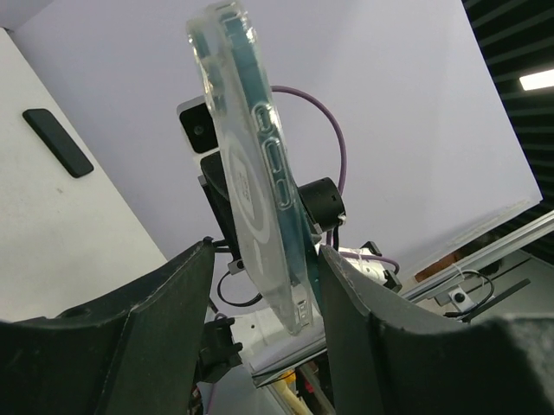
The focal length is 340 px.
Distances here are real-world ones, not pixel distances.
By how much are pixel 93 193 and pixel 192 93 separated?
320 millimetres

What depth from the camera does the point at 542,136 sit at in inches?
105.47

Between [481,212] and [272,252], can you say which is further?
[481,212]

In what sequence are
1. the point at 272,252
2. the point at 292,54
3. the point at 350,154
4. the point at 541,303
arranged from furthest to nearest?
the point at 541,303 → the point at 350,154 → the point at 292,54 → the point at 272,252

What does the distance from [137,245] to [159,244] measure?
12.8cm

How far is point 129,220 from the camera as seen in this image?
77.0 cm

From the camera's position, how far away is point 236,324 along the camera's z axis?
586 mm

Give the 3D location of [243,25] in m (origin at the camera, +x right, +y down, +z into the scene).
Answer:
(-0.011, -0.063, 0.114)

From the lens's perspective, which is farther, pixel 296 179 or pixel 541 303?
pixel 541 303

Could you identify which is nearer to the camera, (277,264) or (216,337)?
(277,264)

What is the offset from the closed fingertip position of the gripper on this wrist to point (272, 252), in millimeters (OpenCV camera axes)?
(4, 2, 6)

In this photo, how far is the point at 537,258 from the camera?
11.536 feet

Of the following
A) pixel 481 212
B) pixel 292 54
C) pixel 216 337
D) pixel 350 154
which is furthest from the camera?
pixel 481 212

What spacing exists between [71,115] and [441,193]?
957 mm

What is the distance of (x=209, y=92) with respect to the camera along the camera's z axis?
0.470 feet

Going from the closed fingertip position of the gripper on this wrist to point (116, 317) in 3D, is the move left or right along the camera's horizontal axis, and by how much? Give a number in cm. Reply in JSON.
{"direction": "left", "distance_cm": 2.8}

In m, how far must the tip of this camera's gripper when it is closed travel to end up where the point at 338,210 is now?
0.222

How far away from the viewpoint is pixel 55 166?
63.7 centimetres

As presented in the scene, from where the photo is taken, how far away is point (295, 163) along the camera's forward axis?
0.863 m

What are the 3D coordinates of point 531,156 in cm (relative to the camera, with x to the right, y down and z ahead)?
(220.3, -47.7, 289.5)

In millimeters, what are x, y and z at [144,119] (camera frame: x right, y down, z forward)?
(-312, -220, 813)

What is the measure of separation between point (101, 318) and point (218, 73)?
3.88 inches

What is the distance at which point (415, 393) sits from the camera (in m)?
0.053

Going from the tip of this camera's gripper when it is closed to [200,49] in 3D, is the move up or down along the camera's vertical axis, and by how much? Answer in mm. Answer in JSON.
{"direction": "up", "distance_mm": 83}

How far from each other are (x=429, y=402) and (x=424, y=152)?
92.8 cm

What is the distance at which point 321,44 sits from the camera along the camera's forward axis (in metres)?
0.813

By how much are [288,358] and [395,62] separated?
0.805 metres
